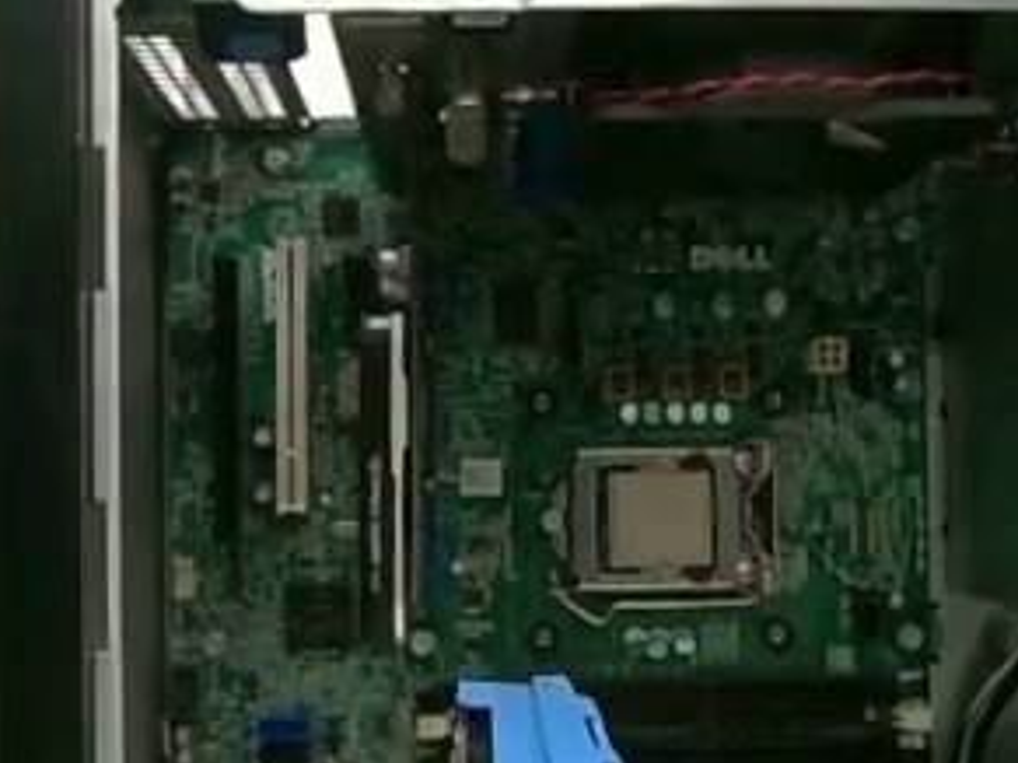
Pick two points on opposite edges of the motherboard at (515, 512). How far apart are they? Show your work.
Actual size ≈ 24.5 cm
Edge pixels: (169, 512), (928, 512)
Size in pixels = 928 - 169 = 759 px
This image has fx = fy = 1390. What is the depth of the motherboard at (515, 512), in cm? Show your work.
Distance = focal length × actual size / size in pixels = 1390 × 24.5 / 759 = 44.9 cm
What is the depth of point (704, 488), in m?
0.441
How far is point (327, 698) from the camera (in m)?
0.443
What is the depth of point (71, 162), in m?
0.290
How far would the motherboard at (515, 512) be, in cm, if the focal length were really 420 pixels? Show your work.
Distance = focal length × actual size / size in pixels = 420 × 24.5 / 759 = 13.6 cm
